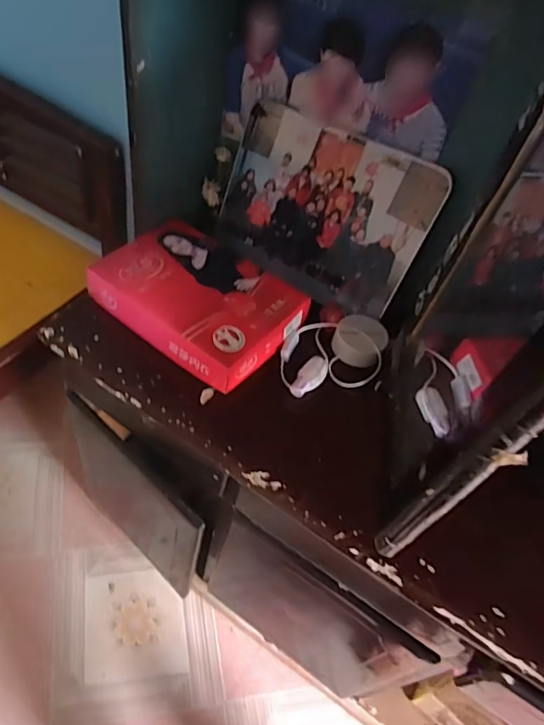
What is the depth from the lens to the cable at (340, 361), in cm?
89.1
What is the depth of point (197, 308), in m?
0.894
